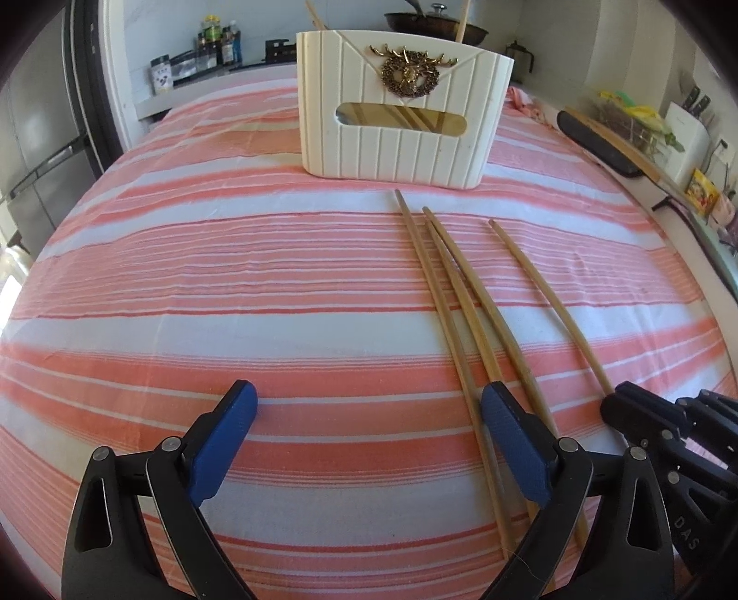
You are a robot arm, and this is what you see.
Input: distance camera the spot at pixel (549, 220)
Give it in mm. Tell me briefly.
Output: 209 millimeters.
Input: Has the spot at pixel (338, 190) got more than 100 millimeters of space between it and the camera? (Y/N)
Output: Y
Input: I wonder if the spot at pixel (440, 532) is further away from the camera than the spot at pixel (190, 124). (Y/N)
Output: N
